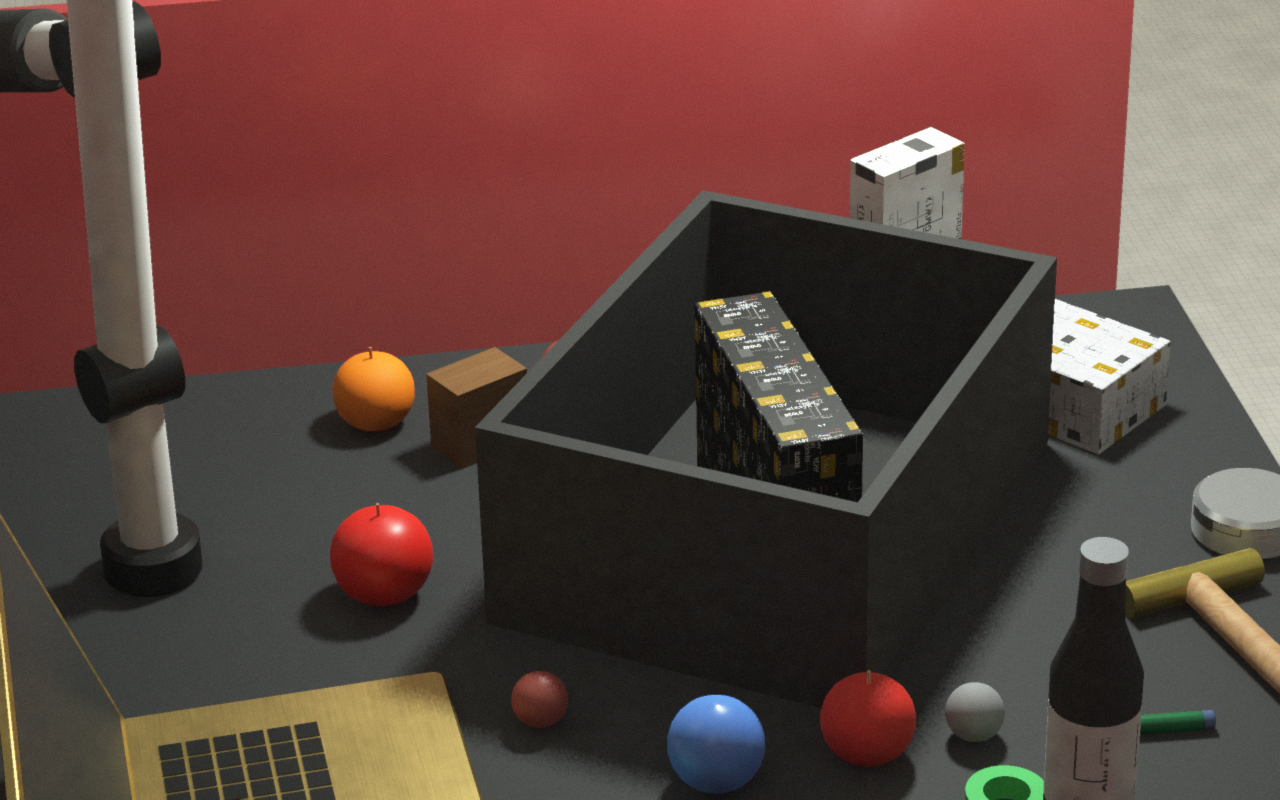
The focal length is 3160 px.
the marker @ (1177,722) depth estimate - 7.2 ft
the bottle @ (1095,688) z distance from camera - 6.6 ft
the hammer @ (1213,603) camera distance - 7.5 ft
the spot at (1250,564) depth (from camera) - 7.7 ft
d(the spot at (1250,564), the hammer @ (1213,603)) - 0.2 ft
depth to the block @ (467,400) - 8.2 ft
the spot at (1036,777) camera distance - 7.0 ft
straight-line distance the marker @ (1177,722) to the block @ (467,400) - 2.1 ft
